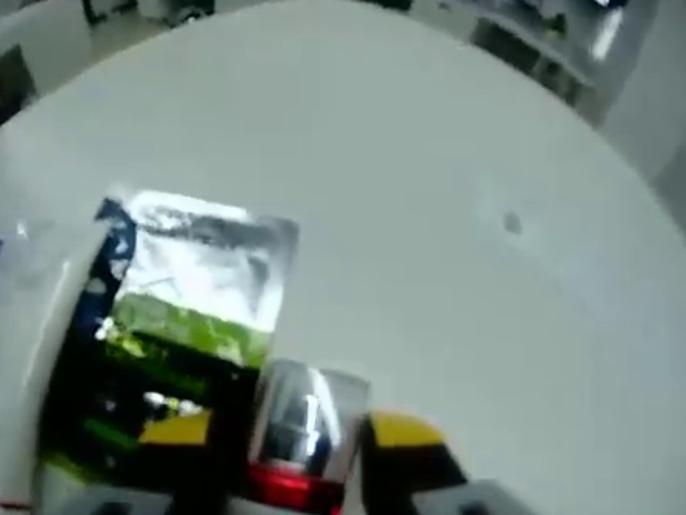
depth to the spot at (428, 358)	0.16 metres
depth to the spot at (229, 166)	0.20 metres
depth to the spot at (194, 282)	0.15 metres
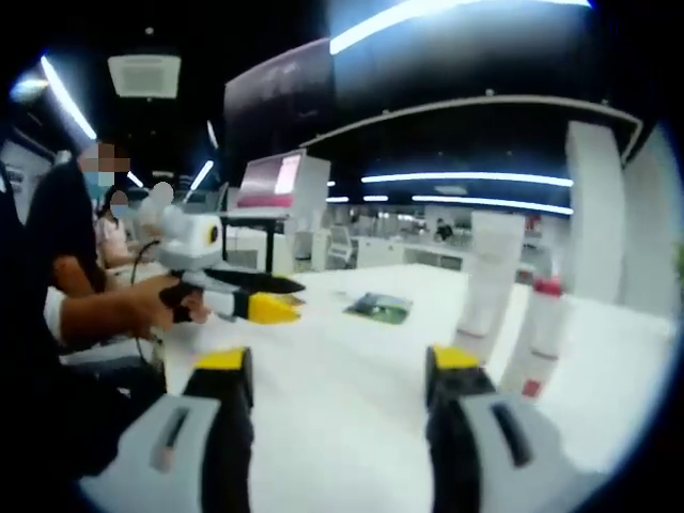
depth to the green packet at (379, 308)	0.44 metres
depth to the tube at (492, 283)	0.18 metres
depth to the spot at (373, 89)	2.33 metres
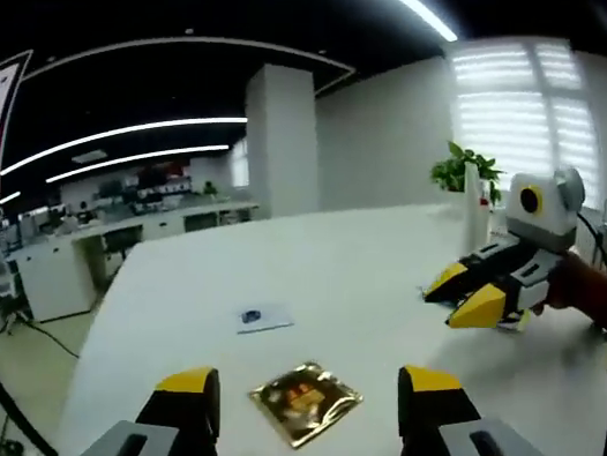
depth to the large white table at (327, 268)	0.42 metres
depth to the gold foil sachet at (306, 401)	0.14 metres
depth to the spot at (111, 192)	3.80 metres
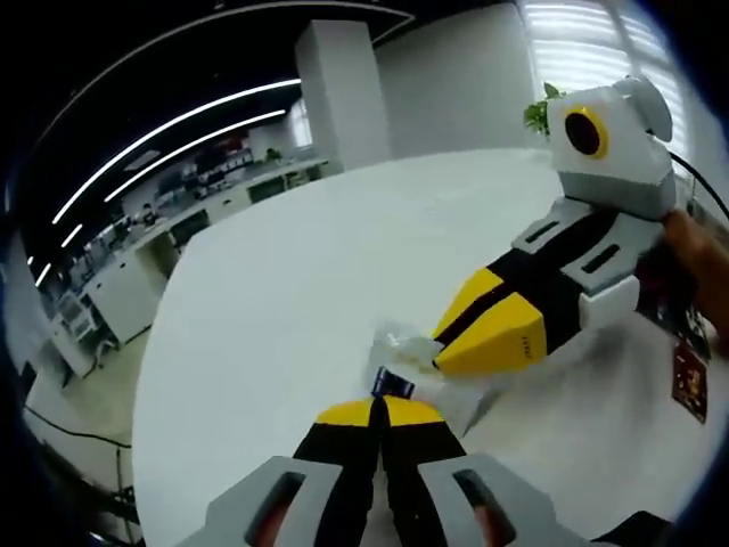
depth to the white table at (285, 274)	0.26 metres
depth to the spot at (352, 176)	0.73 metres
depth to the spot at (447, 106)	2.20 metres
